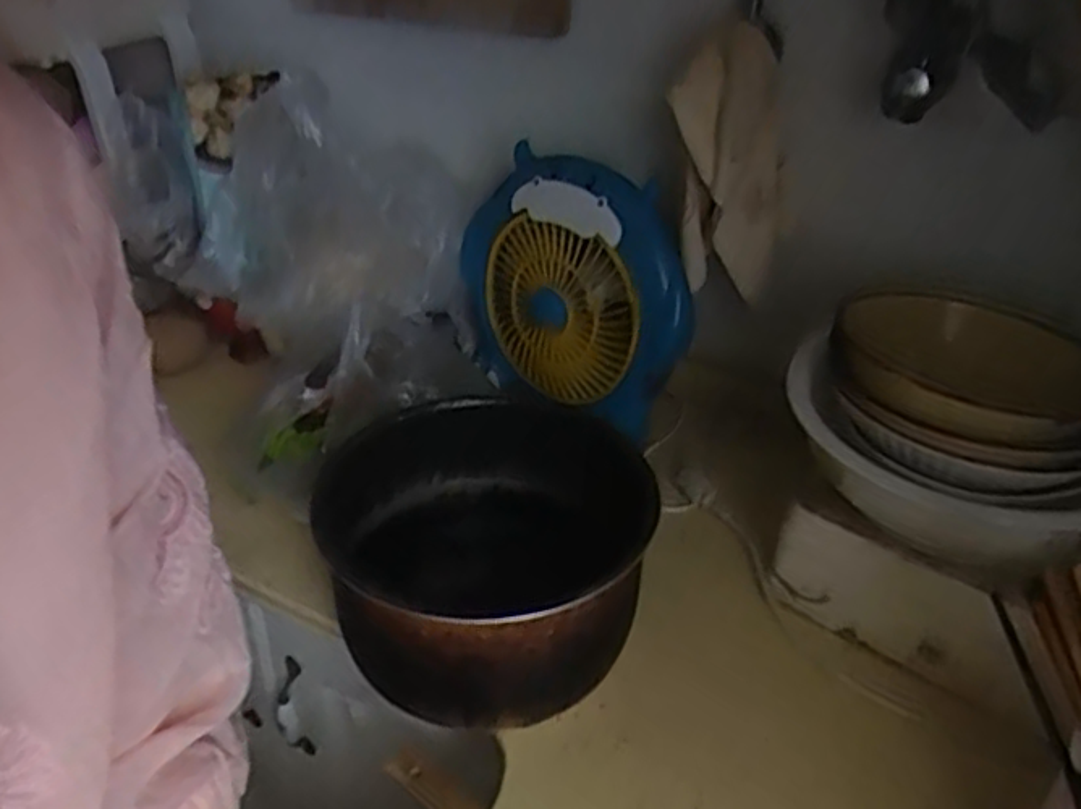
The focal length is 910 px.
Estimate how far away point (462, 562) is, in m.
0.591
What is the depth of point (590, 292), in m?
0.809
